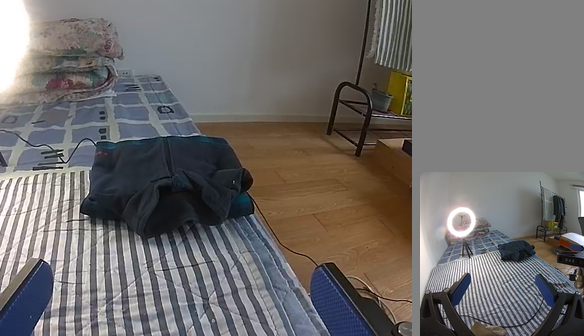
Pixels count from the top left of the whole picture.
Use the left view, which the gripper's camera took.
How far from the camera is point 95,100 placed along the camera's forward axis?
3.851ft

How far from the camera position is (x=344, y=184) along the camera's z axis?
138.1 cm

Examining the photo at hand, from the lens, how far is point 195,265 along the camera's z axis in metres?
0.455

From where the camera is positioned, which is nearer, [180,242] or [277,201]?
[180,242]

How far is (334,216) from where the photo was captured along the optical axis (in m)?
1.152

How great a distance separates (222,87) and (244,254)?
158.6cm

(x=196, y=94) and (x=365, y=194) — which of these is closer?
(x=365, y=194)

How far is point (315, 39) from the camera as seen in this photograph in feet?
6.338

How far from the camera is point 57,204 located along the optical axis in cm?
55.7

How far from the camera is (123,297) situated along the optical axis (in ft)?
1.283

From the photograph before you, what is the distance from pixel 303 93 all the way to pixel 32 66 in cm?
176.3

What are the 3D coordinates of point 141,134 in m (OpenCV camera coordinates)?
(-0.193, -0.102, 0.911)

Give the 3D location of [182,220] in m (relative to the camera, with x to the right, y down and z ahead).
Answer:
(-0.039, 0.088, 0.514)

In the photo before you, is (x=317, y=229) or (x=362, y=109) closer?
(x=317, y=229)

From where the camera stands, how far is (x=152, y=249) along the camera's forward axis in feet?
1.572

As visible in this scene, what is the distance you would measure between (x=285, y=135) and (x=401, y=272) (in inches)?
42.83

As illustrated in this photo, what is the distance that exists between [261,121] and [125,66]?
3.024 feet
